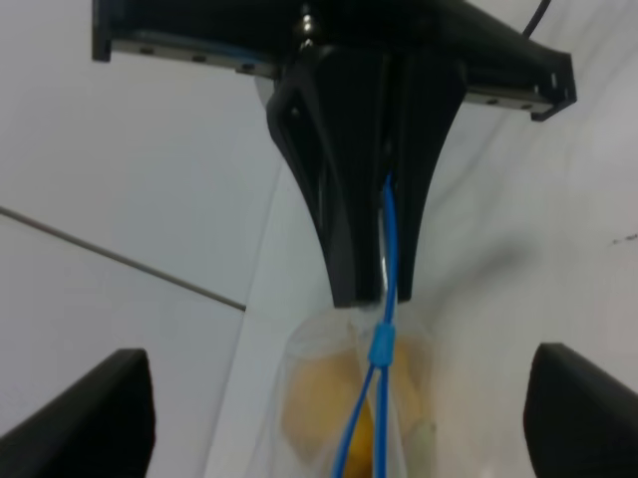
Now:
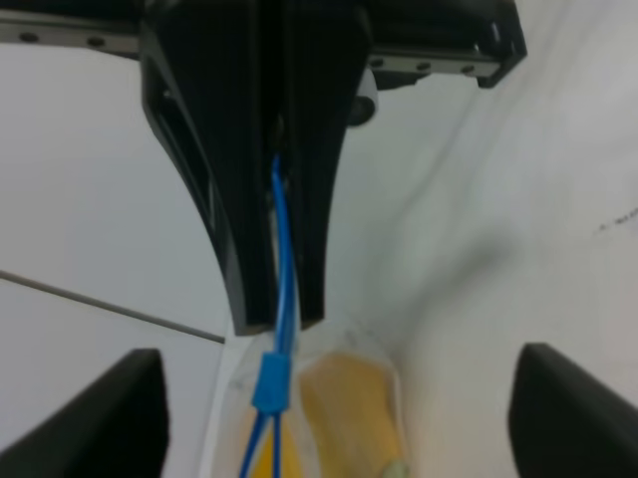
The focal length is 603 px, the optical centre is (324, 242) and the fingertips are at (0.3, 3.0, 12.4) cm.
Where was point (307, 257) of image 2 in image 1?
[403, 252]
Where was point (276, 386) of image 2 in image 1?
[386, 346]
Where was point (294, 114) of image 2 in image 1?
[403, 139]
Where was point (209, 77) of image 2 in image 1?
[344, 107]
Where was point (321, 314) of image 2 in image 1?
[409, 296]
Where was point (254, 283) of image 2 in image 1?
[363, 268]
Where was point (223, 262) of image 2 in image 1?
[327, 250]
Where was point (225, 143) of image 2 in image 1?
[352, 161]
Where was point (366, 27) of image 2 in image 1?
[463, 75]
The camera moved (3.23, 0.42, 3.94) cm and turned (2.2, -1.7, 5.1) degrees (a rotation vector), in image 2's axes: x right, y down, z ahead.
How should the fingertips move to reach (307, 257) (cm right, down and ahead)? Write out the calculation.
Same point in image 1: (403, 252)
Lens distortion: small
With the camera's turn undone = (403, 252) rotated by (-2.2, 1.7, -5.1) degrees = (423, 267)
Shift in x = 423 - 307 = 116 px
Pixels from centre = 423 - 324 = 99 px
Depth = (focal length × move right - pixels from centre × move ahead) / shift = (603 × 3.23 - 99 × 3.94) / 116 = (1947.69 - 390.06) / 116 = 1557.63 / 116 = 13.4 cm
Right of the camera = (x - centre x) × depth / focal length = (307 - 324) × 13.4 / 603 = -0.4 cm
Down from the camera = (y - centre y) × depth / focal length = (257 - 242) × 13.4 / 603 = 0.3 cm
From the fingertips = (right, down, depth) - fingertips = (-0.4, 0.3, 13.4) - (0.3, 3.0, 12.4) = (-0.7, -2.7, 1.0) cm
Would closing now pinch that exact spot? no
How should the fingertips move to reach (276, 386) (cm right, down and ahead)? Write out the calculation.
Same point in image 1: (386, 346)
Lens distortion: small
With the camera's turn undone = (386, 346) rotated by (-2.2, 1.7, -5.1) degrees = (415, 364)
Shift in x = 415 - 276 = 139 px
Pixels from centre = 415 - 324 = 91 px
Depth = (focal length × move right - pixels from centre × move ahead) / shift = (603 × 3.23 - 91 × 3.94) / 139 = (1947.69 - 358.54) / 139 = 1589.15 / 139 = 11.4 cm
Right of the camera = (x - centre x) × depth / focal length = (276 - 324) × 11.4 / 603 = -0.9 cm
Down from the camera = (y - centre y) × depth / focal length = (386 - 242) × 11.4 / 603 = 2.7 cm
From the fingertips = (right, down, depth) - fingertips = (-0.9, 2.7, 11.4) - (0.3, 3.0, 12.4) = (-1.2, -0.3, -1.0) cm
Would closing now pinch that exact spot? yes
